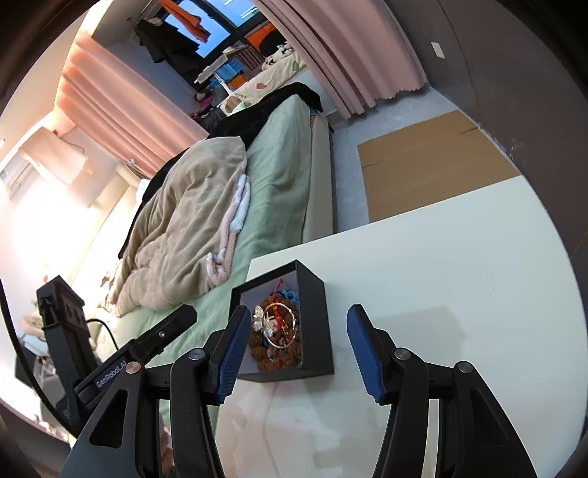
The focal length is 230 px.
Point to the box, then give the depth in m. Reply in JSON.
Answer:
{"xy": [314, 313], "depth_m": 0.227}

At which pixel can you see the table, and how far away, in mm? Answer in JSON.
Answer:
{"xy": [459, 279], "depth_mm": 175}

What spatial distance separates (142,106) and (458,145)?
2.207 meters

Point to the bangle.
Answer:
(281, 324)

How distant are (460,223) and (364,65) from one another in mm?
1413

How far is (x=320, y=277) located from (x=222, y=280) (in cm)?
21.9

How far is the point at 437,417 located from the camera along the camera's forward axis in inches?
4.88

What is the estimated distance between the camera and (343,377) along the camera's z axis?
19.9 centimetres

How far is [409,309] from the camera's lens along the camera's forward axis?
197 mm

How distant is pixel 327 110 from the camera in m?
1.355

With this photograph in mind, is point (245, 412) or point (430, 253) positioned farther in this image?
point (245, 412)

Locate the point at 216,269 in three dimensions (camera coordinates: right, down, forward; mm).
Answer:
(-157, 32, 422)

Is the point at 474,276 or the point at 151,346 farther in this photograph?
the point at 474,276

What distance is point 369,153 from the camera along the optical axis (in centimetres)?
108.3

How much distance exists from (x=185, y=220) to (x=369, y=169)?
86.6cm

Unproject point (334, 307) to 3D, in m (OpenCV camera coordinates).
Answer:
(0.043, 0.062, 0.251)

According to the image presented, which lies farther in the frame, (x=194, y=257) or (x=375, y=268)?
(x=194, y=257)

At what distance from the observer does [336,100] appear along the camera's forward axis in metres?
1.225

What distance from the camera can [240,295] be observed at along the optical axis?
0.286 metres

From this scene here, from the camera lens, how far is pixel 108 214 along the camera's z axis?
1.611 metres
